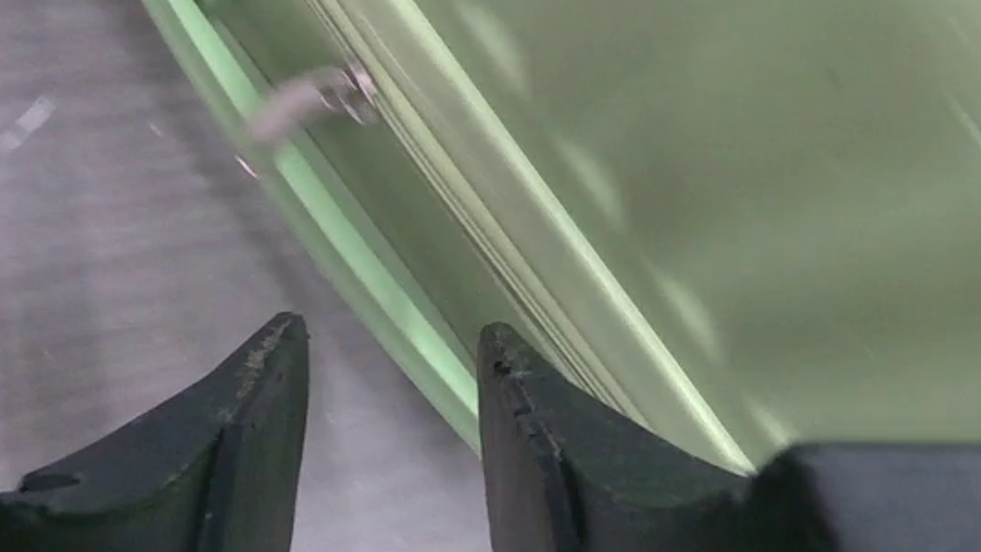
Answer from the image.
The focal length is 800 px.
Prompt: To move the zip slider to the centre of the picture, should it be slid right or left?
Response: right

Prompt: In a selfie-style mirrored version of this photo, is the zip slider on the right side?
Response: yes

